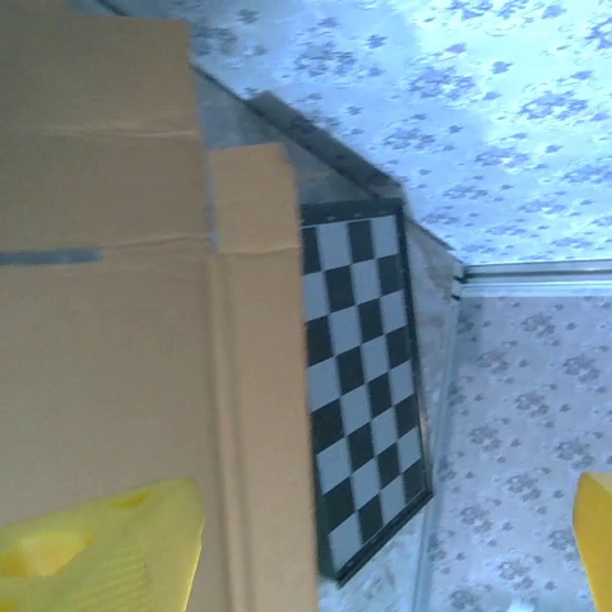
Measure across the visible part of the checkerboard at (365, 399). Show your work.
True span ~ 35.1 cm
Edge pixels: (351, 205), (377, 548)
Apparent span = sqrt((377 - 351)**2 + (548 - 205)**2) = 344 px
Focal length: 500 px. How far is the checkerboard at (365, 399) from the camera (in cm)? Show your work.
Depth = focal length * true span / apparent span = 500 * 35.1 / 344 = 51.0 cm
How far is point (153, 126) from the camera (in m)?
0.240
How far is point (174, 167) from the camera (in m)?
0.242
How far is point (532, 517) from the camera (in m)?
0.678
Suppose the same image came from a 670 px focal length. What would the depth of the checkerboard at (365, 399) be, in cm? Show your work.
Depth = focal length * true span / apparent span = 670 * 35.1 / 344 = 68.4 cm
